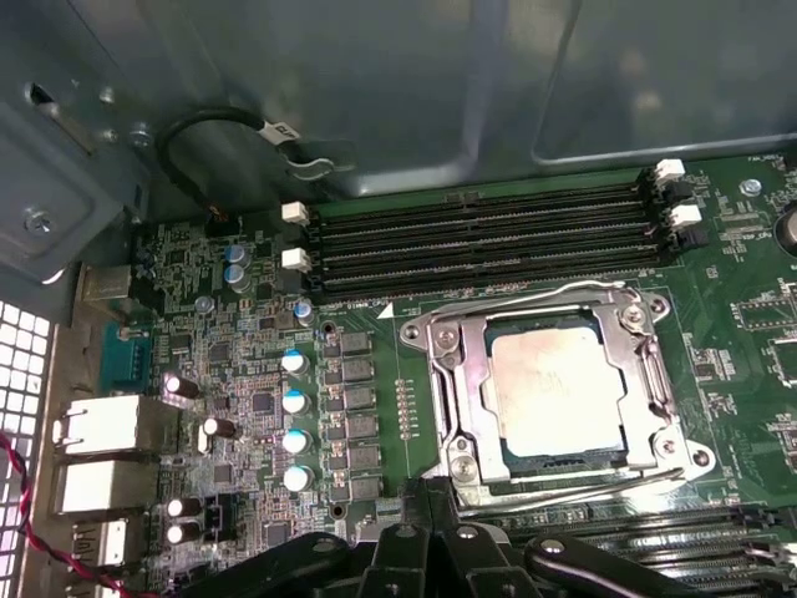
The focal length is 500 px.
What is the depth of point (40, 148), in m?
0.129
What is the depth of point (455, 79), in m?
0.160
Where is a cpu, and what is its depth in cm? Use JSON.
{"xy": [556, 389], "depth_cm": 17.4}
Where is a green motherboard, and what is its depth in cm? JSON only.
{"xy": [747, 312], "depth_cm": 18.7}
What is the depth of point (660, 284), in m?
0.193
